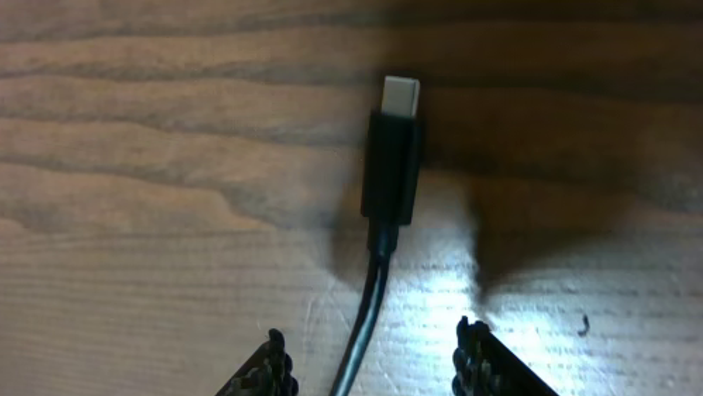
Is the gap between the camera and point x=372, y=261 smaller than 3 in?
no

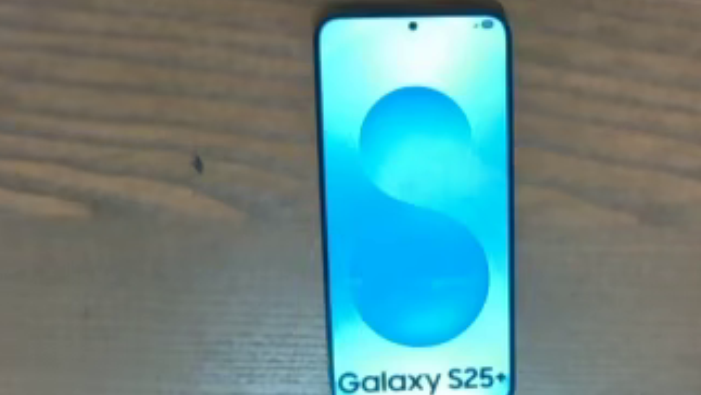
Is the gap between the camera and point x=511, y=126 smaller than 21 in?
yes

